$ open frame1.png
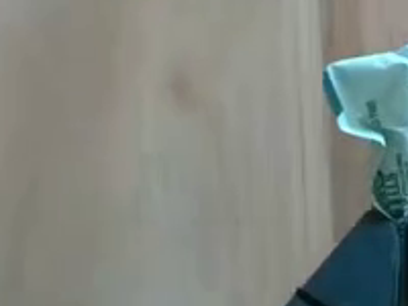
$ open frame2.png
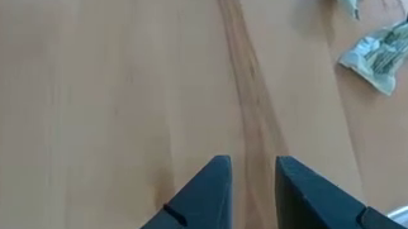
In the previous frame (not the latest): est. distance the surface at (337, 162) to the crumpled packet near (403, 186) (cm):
5.2
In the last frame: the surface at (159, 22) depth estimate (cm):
19.8
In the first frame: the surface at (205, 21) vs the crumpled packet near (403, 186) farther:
surface at (205, 21)
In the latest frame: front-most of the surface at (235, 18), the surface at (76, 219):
surface at (76, 219)
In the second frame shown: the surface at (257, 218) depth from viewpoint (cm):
17.5
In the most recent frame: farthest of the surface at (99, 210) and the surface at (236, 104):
surface at (236, 104)
